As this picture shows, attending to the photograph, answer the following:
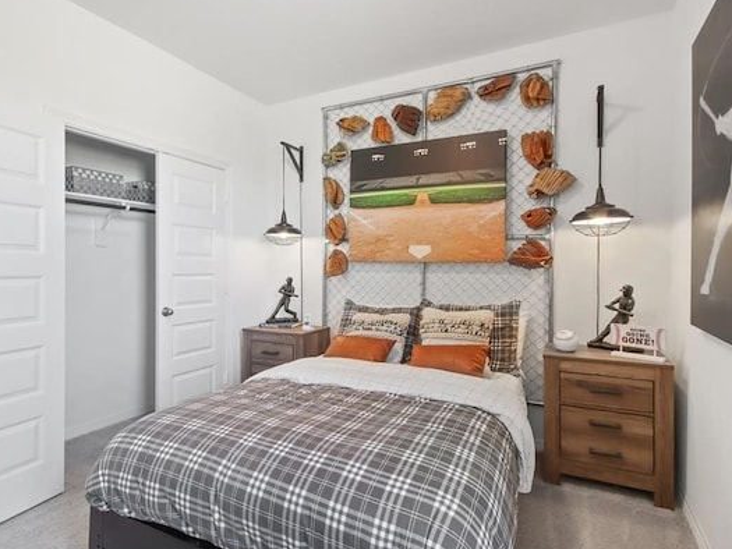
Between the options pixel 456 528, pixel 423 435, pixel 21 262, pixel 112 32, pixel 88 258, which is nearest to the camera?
pixel 456 528

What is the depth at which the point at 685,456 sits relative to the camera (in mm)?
2190

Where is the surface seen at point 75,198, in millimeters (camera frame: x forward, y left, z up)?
(2671, 1854, 484)

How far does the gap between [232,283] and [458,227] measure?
1930mm

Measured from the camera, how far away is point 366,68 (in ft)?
10.7

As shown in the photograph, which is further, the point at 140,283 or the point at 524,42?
the point at 140,283

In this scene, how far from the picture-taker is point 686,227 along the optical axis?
2.23m

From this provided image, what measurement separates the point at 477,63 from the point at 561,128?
798mm

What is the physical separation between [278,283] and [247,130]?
1416 millimetres

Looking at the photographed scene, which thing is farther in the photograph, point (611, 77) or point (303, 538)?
point (611, 77)

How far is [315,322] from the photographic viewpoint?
373 cm

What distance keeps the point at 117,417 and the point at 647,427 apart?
3.69 metres

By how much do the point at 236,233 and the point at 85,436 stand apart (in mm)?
1904

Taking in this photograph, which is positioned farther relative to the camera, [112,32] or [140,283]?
[140,283]

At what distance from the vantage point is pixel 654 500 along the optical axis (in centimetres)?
220

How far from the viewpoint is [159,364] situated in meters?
3.03

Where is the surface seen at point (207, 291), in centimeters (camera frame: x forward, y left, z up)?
(337, 128, -14)

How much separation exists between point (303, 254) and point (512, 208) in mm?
1835

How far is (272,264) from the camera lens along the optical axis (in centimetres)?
397

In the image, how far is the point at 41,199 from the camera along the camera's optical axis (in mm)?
2229

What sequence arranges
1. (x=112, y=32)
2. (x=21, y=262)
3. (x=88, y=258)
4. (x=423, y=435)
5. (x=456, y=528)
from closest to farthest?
(x=456, y=528), (x=423, y=435), (x=21, y=262), (x=112, y=32), (x=88, y=258)

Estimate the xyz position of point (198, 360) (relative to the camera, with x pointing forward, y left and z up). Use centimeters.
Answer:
(331, 133, -68)

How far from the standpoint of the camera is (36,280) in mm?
2224
